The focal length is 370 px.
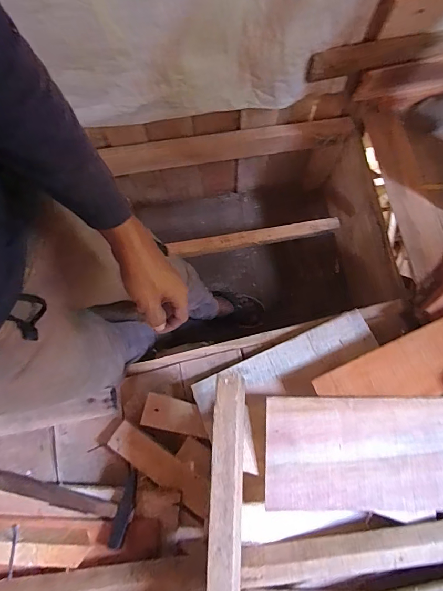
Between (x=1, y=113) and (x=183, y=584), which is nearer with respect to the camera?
(x=1, y=113)

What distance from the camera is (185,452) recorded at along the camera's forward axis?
0.744 m

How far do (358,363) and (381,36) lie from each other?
2.128ft

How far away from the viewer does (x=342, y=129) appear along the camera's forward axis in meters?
0.941

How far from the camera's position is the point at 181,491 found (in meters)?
0.734

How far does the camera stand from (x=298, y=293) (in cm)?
122.4

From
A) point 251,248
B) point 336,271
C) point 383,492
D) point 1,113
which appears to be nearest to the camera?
point 1,113

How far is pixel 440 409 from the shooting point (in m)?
0.623

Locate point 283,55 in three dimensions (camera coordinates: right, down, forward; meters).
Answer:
(0.129, -0.481, 0.699)

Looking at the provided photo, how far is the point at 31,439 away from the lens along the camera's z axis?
0.834 metres

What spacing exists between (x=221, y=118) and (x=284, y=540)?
2.992ft

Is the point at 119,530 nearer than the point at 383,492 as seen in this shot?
No

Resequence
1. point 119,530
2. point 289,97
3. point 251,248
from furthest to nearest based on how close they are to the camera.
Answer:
point 251,248 > point 289,97 > point 119,530

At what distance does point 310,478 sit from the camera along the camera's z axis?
2.079ft

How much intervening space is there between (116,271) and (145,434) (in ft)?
1.120

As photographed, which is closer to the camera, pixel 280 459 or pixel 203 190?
pixel 280 459

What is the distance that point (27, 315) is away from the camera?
47.6 cm

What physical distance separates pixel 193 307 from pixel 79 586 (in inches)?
23.70

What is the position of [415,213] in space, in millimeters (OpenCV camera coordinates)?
(488, -206, 846)

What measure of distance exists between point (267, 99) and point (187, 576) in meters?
0.940

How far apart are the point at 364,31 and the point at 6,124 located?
68.2 centimetres

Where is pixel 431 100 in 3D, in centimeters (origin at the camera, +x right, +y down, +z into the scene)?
(54.5, -50.4, 85.4)

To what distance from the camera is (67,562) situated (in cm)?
68.7
